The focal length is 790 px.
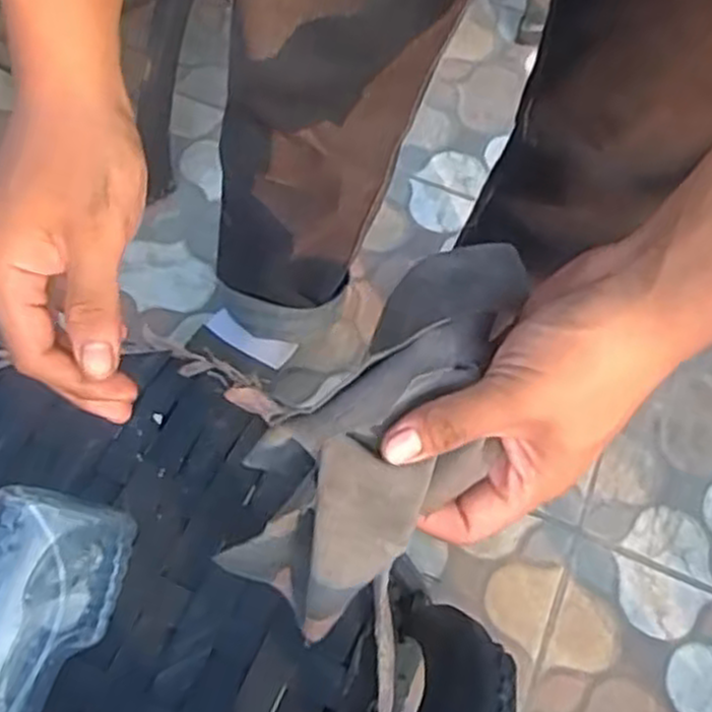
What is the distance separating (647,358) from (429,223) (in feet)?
2.567

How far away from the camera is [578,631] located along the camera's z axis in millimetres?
870

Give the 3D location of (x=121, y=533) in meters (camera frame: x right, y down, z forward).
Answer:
(-0.161, 0.122, 0.529)

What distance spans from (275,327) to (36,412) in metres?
0.342

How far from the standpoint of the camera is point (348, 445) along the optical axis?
0.360 metres

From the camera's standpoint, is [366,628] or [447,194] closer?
[366,628]

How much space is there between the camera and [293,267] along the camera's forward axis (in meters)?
0.799

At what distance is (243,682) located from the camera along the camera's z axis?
20.50 inches

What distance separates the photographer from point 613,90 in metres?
0.522

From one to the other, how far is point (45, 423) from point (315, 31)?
34.4 cm

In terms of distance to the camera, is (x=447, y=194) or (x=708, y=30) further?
(x=447, y=194)

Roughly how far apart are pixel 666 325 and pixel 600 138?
0.908 feet

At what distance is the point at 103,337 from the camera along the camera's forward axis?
1.092 feet

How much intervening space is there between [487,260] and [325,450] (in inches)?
4.86

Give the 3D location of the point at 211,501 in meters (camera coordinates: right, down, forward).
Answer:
(-0.106, 0.106, 0.569)

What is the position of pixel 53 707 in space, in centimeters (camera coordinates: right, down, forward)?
(-19.9, 23.1, 50.4)

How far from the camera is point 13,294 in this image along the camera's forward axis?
32.0 cm

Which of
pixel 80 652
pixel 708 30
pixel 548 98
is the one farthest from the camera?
pixel 548 98

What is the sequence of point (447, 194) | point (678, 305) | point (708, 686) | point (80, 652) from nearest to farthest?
point (678, 305) < point (80, 652) < point (708, 686) < point (447, 194)

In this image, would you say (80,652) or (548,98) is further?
(548,98)

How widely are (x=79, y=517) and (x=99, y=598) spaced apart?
5.8cm

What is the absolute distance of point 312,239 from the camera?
0.742 m

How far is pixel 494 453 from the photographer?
1.193 feet
